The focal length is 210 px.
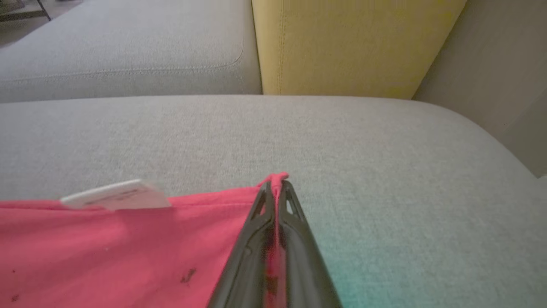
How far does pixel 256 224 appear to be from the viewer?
0.078 metres

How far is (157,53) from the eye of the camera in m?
0.386

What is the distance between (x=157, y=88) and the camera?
1.273 ft

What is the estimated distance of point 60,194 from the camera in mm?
145

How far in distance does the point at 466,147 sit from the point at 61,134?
0.413 m

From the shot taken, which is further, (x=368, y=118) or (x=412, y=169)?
(x=368, y=118)

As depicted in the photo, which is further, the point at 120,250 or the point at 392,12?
the point at 392,12

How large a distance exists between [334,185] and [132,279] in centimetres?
14.3

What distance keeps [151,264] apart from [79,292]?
39 millimetres

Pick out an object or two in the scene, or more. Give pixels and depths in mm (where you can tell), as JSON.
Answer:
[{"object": "white label", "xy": [116, 196]}, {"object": "yellow cushion", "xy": [351, 43], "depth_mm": 322}]

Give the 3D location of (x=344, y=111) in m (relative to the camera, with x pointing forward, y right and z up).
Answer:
(0.254, 0.085, 0.073)

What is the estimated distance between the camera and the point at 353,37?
1.031 feet

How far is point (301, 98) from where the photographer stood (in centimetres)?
27.9

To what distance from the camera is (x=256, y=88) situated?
17.89 inches

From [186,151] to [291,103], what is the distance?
0.144 metres

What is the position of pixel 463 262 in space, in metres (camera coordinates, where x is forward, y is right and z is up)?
(0.133, 0.124, -0.059)

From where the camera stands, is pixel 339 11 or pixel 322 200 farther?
pixel 339 11

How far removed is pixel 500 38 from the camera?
27.4cm
